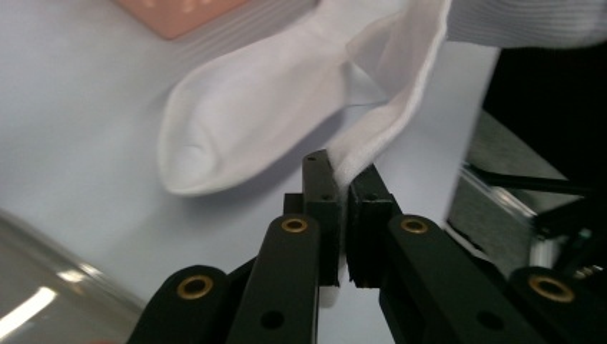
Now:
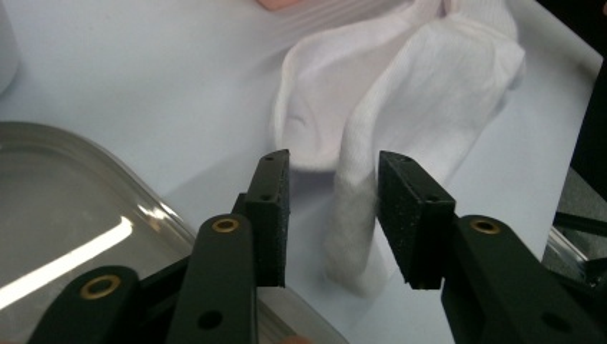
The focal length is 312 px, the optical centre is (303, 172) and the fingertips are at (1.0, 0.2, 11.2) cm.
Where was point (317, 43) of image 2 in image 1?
[212, 70]
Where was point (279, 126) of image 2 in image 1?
[163, 162]
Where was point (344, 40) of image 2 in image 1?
[243, 62]
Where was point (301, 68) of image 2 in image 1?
[198, 96]
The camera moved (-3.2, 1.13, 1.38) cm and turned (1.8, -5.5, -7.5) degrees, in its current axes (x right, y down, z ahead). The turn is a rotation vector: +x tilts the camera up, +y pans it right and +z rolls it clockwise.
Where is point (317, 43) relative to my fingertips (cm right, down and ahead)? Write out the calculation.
In image 1: (212, 70)
Lens distortion: small
Without the rotation = (212, 70) rotated by (-1.8, 5.5, 7.5) degrees = (257, 74)
Disparity in x = 257 - 317 = -60 px
Pixels from centre = 257 - 303 = -46 px
Depth = (focal length × move right - pixels from centre × move ahead) / disparity = (312 × (-3.2) - (-46) × 1.38) / (-60) = (-998.4 - (-63.48)) / (-60) = -934.92 / (-60) = 15.6 cm
Right of the camera = (x - centre x) × depth / focal length = (317 - 303) × 15.6 / 312 = 0.7 cm
Down from the camera = (y - centre y) × depth / focal length = (43 - 172) × 15.6 / 312 = -6.4 cm
From the fingertips = (right, down, depth) - fingertips = (0.7, -6.4, 15.6) - (1.0, 0.2, 11.2) = (-0.3, -6.6, 4.4) cm
If I closed now, would that point be between the fingertips? no
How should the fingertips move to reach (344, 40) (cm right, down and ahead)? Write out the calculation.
In image 1: (243, 62)
Lens distortion: small
Without the rotation = (243, 62) rotated by (-1.8, 5.5, 7.5) degrees = (288, 69)
Disparity in x = 288 - 344 = -56 px
Pixels from centre = 288 - 303 = -15 px
Depth = (focal length × move right - pixels from centre × move ahead) / disparity = (312 × (-3.2) - (-15) × 1.38) / (-56) = (-998.4 - (-20.7)) / (-56) = -977.7 / (-56) = 17.5 cm
Right of the camera = (x - centre x) × depth / focal length = (344 - 303) × 17.5 / 312 = 2.3 cm
Down from the camera = (y - centre y) × depth / focal length = (40 - 172) × 17.5 / 312 = -7.4 cm
From the fingertips = (right, down, depth) - fingertips = (2.3, -7.4, 17.5) - (1.0, 0.2, 11.2) = (1.3, -7.6, 6.3) cm
If I closed now, would that point be between the fingertips? no
